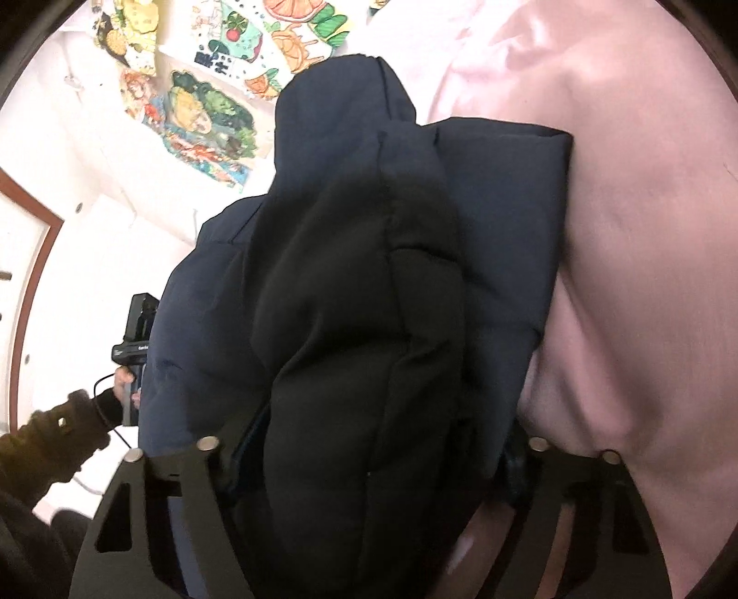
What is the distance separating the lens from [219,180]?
83.4 centimetres

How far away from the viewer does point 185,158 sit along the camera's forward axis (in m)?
0.741

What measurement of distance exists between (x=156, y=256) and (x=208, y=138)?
56.26 inches

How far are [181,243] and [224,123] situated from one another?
5.018 feet

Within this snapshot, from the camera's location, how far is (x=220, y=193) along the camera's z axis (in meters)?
0.937

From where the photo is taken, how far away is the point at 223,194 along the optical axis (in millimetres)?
939

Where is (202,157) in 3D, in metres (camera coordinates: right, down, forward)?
(-0.549, -0.486, 0.707)

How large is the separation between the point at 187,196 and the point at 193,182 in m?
0.196

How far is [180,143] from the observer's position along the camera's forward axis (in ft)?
2.106

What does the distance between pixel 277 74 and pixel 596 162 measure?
21.36 inches

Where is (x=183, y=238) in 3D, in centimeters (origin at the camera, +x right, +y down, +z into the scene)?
(-131.2, -48.2, 162.5)

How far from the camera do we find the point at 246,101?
444mm

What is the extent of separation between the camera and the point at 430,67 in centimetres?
16.6

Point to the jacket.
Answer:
[360,346]

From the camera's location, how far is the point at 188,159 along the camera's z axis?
74.3 centimetres

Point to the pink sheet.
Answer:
(646, 277)
